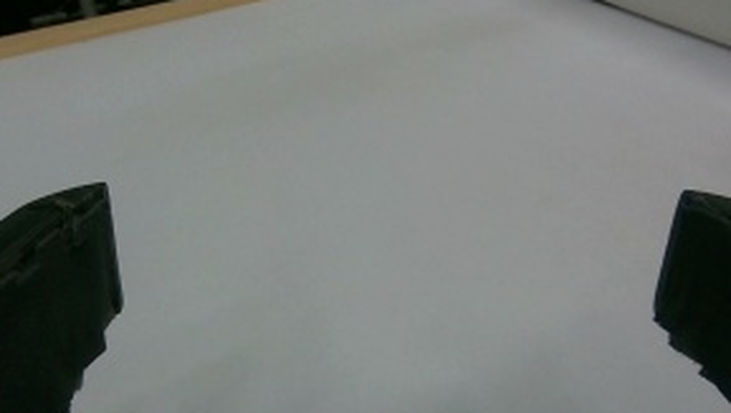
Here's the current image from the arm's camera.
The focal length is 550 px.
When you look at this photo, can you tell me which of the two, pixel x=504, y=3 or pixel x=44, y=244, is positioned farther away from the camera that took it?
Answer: Pixel x=504, y=3.
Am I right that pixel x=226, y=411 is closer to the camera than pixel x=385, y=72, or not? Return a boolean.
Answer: True
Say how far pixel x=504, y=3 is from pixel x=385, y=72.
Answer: Approximately 16.1cm.
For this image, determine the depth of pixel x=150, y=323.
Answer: Approximately 19.9cm.
